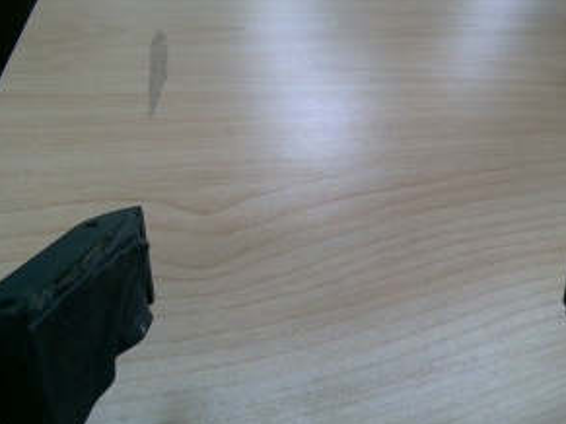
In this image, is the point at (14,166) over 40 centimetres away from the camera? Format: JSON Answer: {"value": false}
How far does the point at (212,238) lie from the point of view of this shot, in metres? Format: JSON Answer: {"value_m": 0.153}
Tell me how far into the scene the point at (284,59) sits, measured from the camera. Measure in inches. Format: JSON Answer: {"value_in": 9.8}
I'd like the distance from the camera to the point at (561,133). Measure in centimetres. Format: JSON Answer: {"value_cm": 21.2}
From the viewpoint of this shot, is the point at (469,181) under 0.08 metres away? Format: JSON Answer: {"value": false}
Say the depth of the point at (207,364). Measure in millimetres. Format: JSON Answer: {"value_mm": 120}
